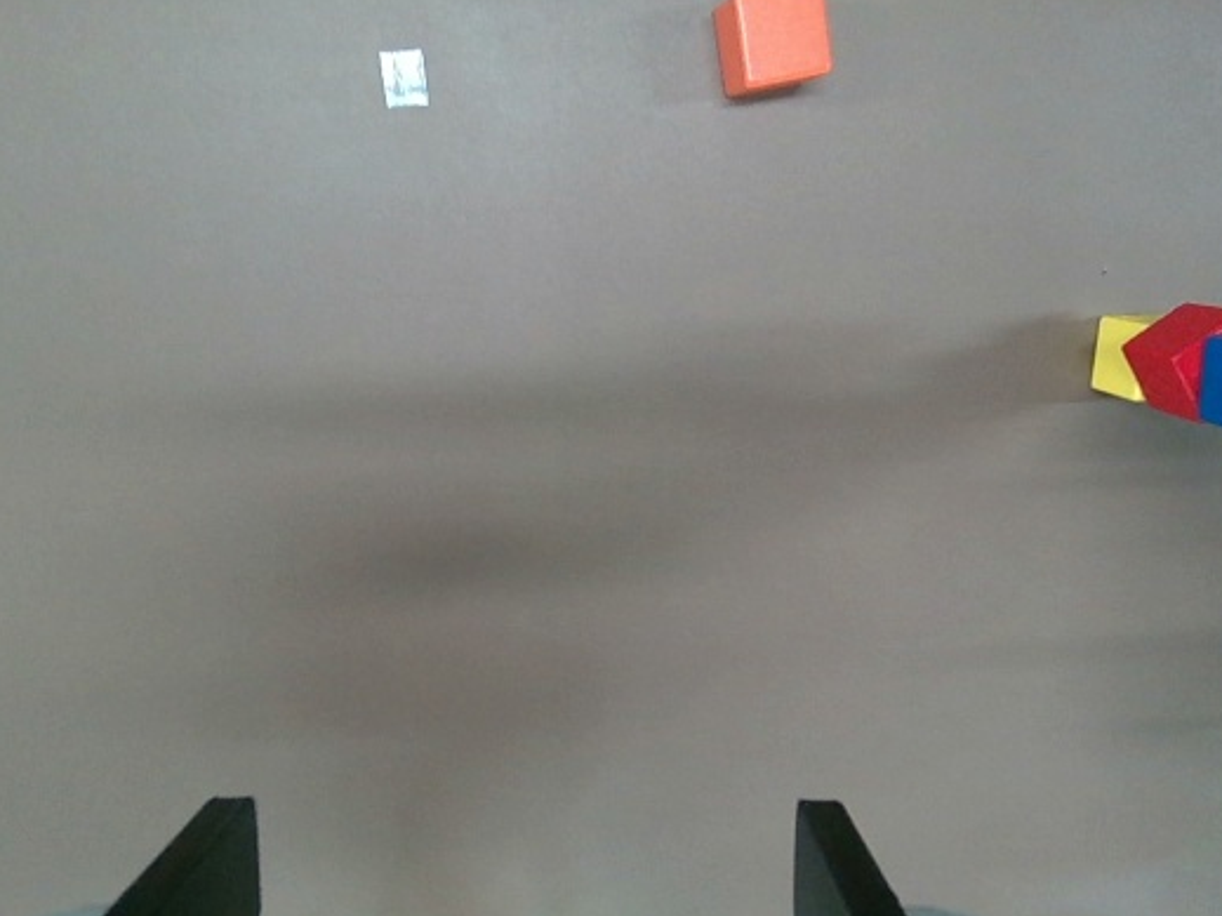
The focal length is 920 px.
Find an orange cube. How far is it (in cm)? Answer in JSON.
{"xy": [771, 29], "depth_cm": 49.2}
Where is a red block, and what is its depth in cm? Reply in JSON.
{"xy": [1161, 354], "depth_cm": 53.6}
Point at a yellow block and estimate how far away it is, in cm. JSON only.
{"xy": [1114, 377], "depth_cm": 59.7}
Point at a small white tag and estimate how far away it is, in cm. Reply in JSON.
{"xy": [403, 71], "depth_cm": 52.6}
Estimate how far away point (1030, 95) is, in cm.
56.3
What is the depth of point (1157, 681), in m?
0.699
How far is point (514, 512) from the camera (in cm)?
60.8
